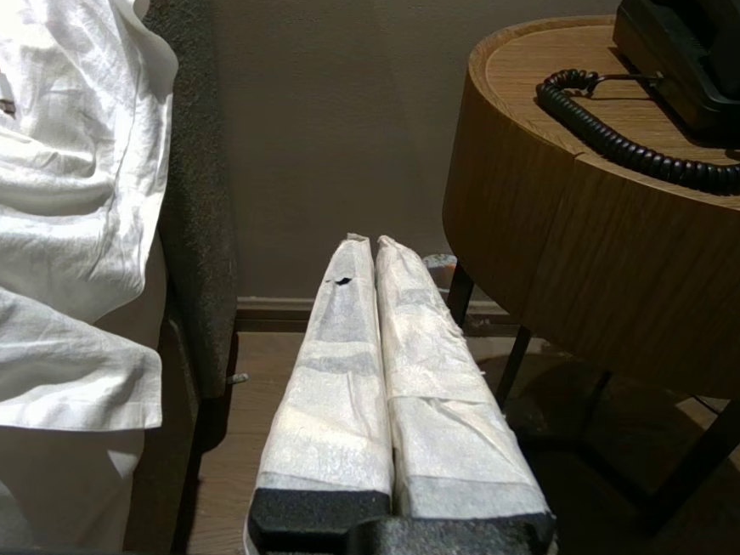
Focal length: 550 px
Of the point at (719, 202) and the point at (629, 10), the more remote from the camera is the point at (629, 10).
The depth of the point at (175, 2) is 49.2 centimetres.
Of the two, the point at (370, 229) and the point at (51, 479), the farther is the point at (370, 229).
From the lens, the point at (182, 393) is about 66.1 centimetres away.
The camera is separated from the point at (188, 399) by 69.6 centimetres.
The segment joining the point at (51, 479) and the point at (370, 229) has a length of 68.5 centimetres.
Between the point at (175, 2) and the point at (719, 202), the distance is 46.5 centimetres.
